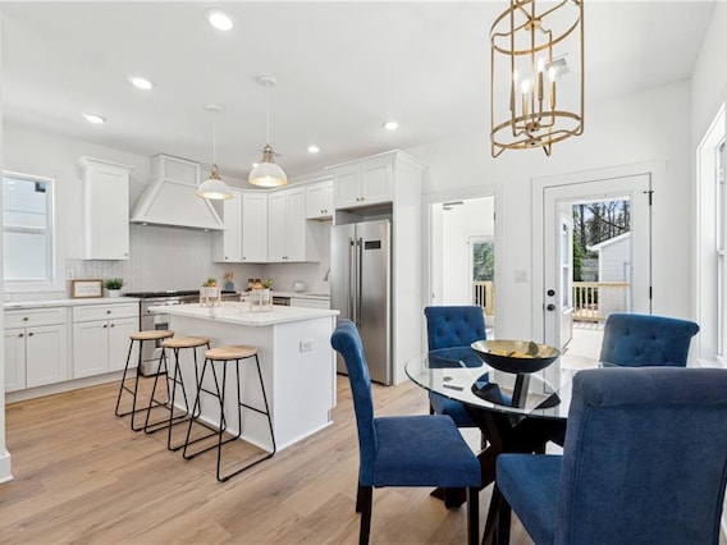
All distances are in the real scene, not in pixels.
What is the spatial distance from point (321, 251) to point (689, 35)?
440 cm

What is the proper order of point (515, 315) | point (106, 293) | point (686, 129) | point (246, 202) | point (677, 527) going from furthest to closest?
point (246, 202) → point (106, 293) → point (515, 315) → point (686, 129) → point (677, 527)

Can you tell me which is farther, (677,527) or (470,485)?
(470,485)

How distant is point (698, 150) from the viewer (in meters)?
2.65

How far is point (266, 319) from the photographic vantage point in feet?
8.50

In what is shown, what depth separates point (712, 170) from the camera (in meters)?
2.61

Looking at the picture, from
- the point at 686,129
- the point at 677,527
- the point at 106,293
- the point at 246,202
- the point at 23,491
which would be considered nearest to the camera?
the point at 677,527

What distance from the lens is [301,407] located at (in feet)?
9.28

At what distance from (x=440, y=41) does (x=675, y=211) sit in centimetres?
233

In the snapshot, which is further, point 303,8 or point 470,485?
point 303,8

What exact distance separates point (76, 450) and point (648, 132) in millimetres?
5058

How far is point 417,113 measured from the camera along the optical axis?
3609 millimetres

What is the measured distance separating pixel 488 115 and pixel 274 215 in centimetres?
340

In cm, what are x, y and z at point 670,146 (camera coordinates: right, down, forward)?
(252, -104, 303)

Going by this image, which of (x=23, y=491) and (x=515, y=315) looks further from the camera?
(x=515, y=315)

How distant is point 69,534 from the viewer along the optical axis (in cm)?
181

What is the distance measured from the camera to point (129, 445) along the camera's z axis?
2693 millimetres

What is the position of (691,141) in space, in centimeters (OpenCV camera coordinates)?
(257, -103, 288)

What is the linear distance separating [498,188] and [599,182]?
909 mm

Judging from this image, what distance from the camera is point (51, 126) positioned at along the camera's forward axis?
13.0 feet

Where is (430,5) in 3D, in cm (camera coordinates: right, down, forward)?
(39, -156, 217)

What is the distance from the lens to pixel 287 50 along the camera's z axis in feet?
8.58

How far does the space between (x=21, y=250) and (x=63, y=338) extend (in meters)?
1.14
